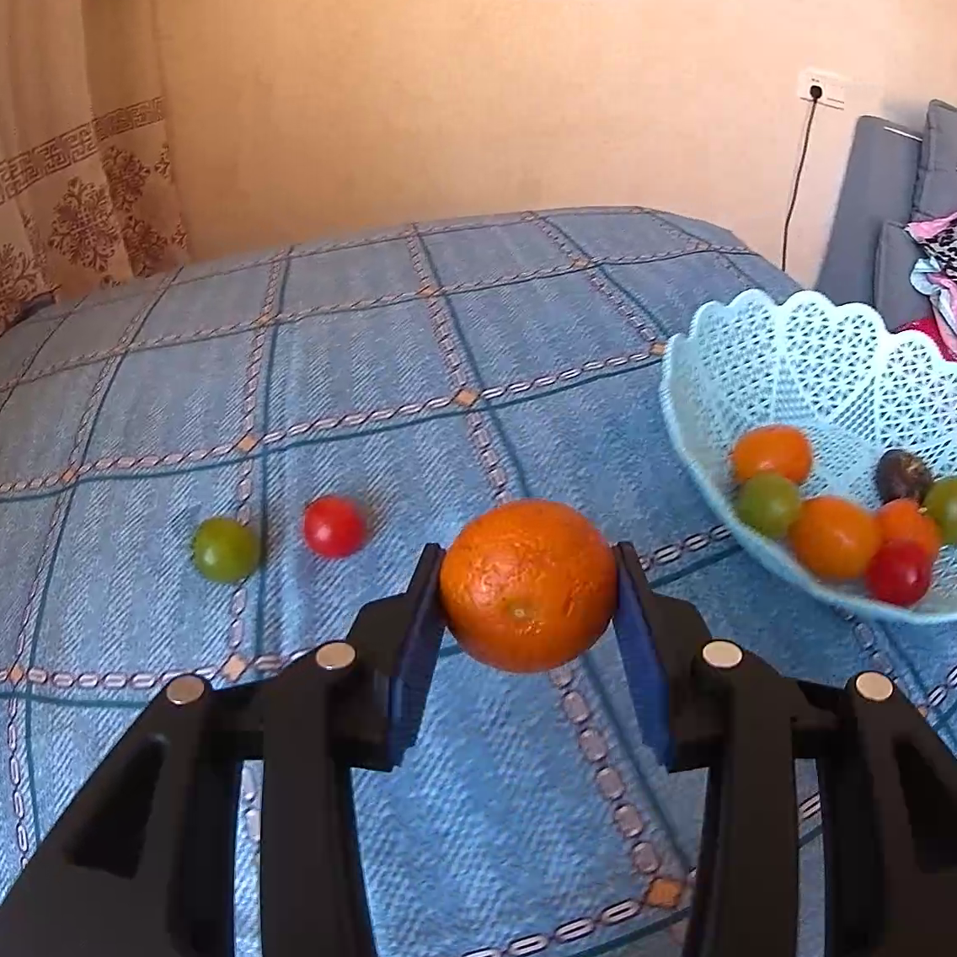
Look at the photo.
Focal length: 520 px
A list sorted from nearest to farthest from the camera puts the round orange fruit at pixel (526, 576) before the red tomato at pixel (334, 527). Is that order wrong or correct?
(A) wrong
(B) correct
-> B
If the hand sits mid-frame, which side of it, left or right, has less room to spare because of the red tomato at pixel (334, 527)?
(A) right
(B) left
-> B
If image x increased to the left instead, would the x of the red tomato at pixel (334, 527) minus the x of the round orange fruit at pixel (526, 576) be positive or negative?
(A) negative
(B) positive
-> B
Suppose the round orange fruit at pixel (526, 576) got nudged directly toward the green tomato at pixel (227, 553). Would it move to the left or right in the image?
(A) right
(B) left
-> B
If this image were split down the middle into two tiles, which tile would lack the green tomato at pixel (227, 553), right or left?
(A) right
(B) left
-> A
